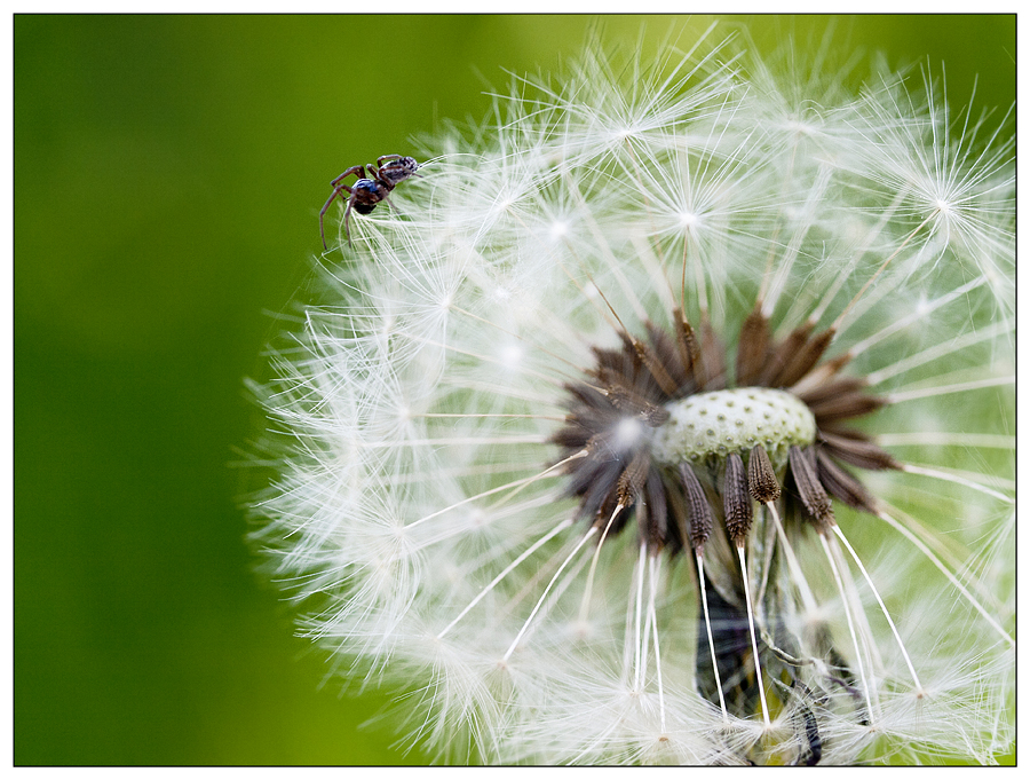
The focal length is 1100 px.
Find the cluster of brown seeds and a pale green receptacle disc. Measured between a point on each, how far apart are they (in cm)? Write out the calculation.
Cluster of brown seeds: pixel (697, 485), depth ~ 5.2 cm
Pale green receptacle disc: pixel (734, 425), depth ~ 5.2 cm
Offset across the image ~ 0.3 cm
Depth offset = 5.2 - 5.2 = 0.0 cm
Straight-line distance = sqrt(offset across the image**2 + depth offset**2) = sqrt(0.3**2 + 0.0**2) = 0.3 cm
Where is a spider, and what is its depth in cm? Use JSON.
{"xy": [369, 187], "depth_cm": 6.0}
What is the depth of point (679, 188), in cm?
5.7
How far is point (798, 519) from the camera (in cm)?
5.3
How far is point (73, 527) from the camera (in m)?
0.068
